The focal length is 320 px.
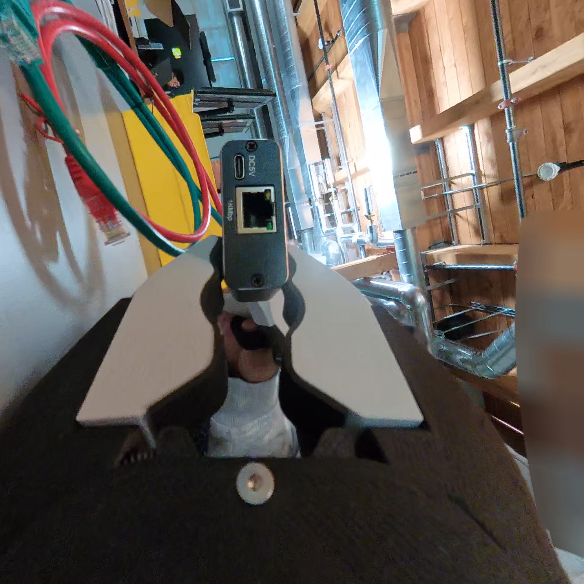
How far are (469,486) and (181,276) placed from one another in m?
0.09

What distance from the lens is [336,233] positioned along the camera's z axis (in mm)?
4784

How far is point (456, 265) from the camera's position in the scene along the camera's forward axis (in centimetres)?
289.1

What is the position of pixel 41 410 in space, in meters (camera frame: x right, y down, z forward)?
(-0.051, 0.024, 0.062)

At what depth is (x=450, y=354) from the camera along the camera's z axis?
3.02 metres

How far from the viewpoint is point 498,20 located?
6.408 feet

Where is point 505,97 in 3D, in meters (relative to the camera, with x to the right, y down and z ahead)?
(1.324, -1.237, 2.041)

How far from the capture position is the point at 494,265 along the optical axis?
253.1 centimetres

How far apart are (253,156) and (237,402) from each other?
0.27 m

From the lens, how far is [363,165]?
13.771 feet

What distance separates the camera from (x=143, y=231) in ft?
0.43

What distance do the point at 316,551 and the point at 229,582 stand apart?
0.039 ft

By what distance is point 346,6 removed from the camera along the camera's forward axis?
2.68m

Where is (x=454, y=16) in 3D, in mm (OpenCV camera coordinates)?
(1435, -2471, 2789)

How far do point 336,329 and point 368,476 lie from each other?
37 millimetres

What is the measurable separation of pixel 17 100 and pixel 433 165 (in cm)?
396.0

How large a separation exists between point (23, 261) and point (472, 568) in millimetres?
120

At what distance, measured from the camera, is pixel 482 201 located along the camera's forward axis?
3.08m
